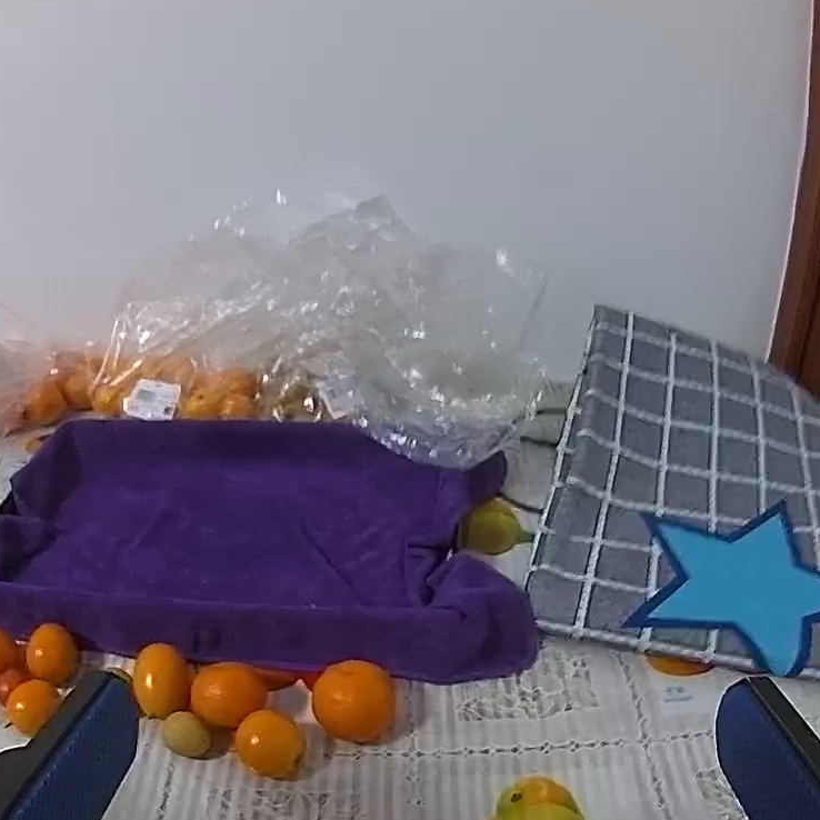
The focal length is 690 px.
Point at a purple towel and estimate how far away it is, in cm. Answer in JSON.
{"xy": [275, 546], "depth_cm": 45.6}
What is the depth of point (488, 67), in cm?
55.0
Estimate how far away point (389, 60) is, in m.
0.55
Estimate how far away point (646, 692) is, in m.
0.36
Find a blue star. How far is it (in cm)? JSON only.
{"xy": [749, 580], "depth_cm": 40.5}
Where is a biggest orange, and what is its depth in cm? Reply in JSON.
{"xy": [355, 696], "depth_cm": 32.3}
